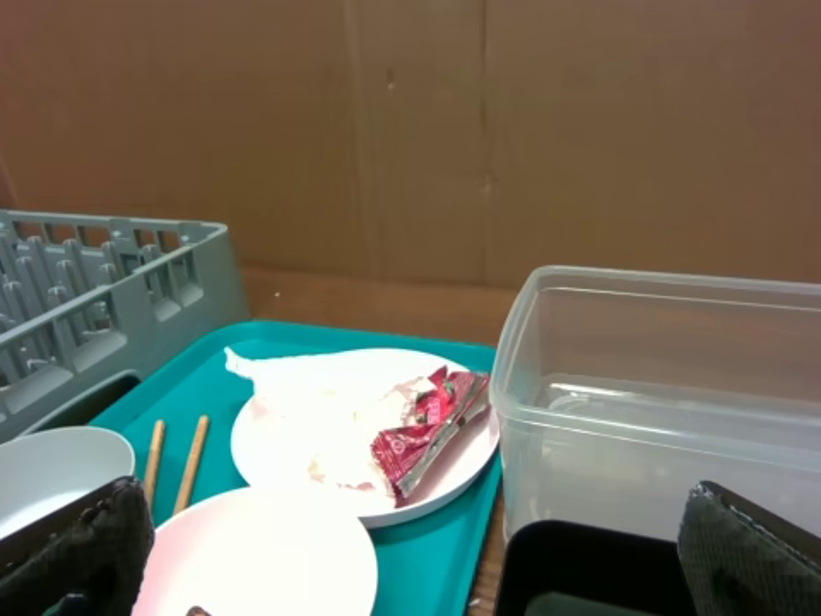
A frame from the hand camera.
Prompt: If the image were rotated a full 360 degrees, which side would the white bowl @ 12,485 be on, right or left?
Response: Left

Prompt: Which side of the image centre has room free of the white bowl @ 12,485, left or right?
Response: Right

